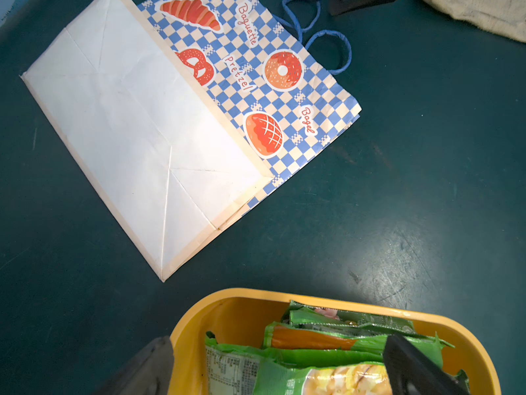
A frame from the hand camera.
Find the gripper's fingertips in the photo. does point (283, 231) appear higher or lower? higher
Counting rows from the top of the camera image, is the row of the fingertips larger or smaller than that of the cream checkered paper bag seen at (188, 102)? larger
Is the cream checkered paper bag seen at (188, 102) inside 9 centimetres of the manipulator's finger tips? no
